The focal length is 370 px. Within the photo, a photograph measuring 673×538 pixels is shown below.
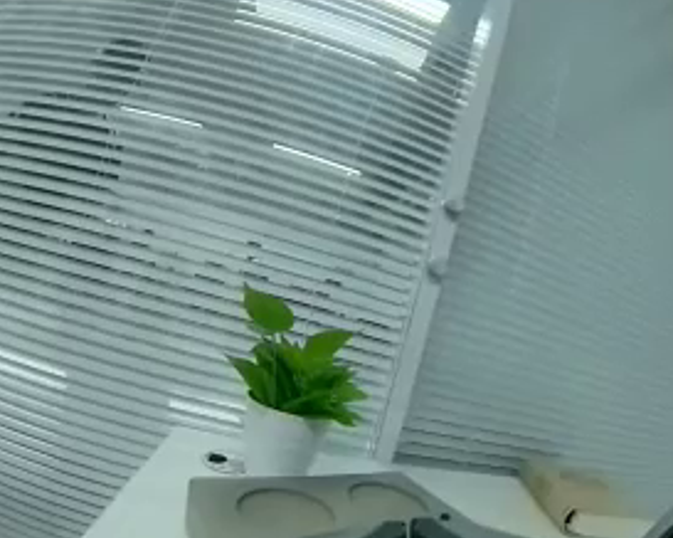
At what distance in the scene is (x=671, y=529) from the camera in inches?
5.00

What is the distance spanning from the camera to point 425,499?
31.6 centimetres

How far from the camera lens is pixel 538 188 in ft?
2.065

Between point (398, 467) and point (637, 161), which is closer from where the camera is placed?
point (398, 467)

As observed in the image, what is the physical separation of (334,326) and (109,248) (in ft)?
1.152

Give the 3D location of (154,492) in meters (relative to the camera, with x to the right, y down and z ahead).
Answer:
(-0.189, 0.207, 0.314)

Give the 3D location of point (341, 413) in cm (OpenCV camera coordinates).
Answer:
(0.2, 15.2, 37.5)

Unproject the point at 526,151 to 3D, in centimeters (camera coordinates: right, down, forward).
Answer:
(33.8, -23.0, 63.4)

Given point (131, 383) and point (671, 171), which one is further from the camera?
point (671, 171)

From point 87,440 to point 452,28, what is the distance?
91.4 cm

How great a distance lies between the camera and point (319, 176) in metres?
0.580

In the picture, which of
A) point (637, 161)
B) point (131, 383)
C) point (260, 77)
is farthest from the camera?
point (637, 161)

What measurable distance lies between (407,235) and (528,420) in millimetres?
406

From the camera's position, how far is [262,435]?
0.379 m

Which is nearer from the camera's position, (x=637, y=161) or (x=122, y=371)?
(x=122, y=371)

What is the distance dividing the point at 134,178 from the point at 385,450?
22.08 inches

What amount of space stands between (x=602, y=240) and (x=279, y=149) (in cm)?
62.1

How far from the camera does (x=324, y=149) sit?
1.918 feet

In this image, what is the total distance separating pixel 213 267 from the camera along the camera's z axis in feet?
1.792

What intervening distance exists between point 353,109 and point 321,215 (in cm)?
18.2

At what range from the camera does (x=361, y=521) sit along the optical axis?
254mm

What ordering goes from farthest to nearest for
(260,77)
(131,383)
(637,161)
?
(637,161) > (260,77) > (131,383)

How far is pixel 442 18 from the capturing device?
633 mm
